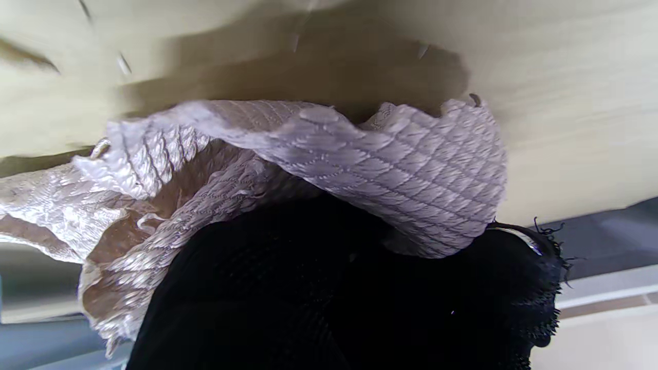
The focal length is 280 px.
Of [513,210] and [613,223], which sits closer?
[513,210]

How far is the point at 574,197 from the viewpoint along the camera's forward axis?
0.279 meters

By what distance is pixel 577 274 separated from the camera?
41.1 centimetres

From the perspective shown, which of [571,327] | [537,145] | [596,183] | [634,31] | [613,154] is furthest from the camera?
[571,327]

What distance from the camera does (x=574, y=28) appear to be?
0.217ft

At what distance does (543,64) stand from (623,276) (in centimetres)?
52.7

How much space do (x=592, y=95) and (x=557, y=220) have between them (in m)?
0.449

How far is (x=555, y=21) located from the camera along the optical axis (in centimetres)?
6.3

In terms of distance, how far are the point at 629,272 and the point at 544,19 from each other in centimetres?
55.1

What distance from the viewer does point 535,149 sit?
13.5 cm

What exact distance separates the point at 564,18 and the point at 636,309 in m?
0.547

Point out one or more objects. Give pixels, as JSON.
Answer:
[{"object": "quilted cloth", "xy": [360, 153]}]

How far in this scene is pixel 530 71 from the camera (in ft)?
0.258

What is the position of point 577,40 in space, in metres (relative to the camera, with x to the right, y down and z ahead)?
(0.065, -0.038, 0.070)

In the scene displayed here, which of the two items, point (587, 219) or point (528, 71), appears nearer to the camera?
point (528, 71)

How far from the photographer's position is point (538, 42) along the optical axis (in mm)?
69

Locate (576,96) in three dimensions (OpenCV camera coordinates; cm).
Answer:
(8.7, -3.2, 9.5)

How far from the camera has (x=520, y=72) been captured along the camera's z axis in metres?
0.079
